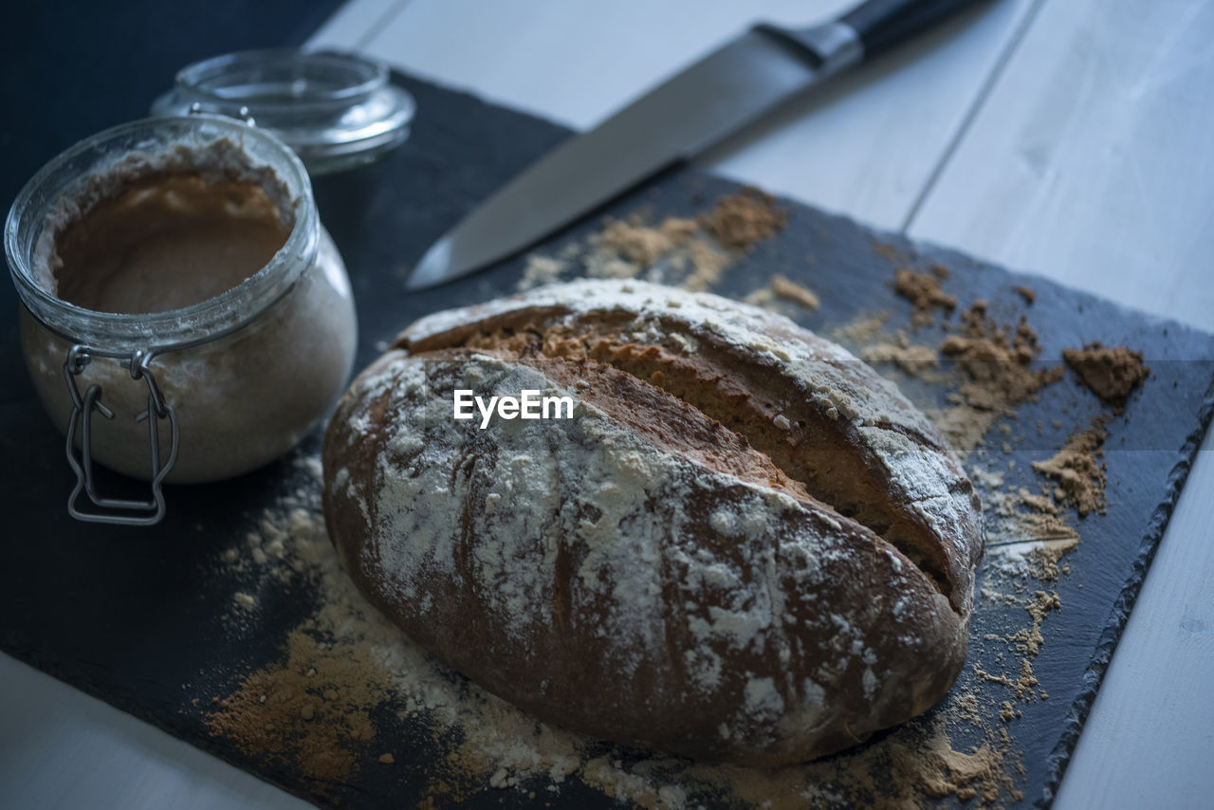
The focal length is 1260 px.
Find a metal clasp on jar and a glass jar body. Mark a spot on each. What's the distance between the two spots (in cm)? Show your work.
Metal clasp on jar: at (85, 421), depth ≈ 42.4 cm
Glass jar body: at (191, 349), depth ≈ 43.5 cm
Offset across the image ≈ 4.1 cm
Depth offset = 43.5 − 42.4 = 1.1 cm
Total distance = √(offset across the image² + depth offset²) = √(4.1² + 1.1²) = 4.2 cm
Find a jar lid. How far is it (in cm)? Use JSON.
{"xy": [300, 102], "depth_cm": 55.9}
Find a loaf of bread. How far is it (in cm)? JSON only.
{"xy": [659, 524], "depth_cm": 39.8}
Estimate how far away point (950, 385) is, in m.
0.520
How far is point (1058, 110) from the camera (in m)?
0.649
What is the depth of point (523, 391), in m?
0.427
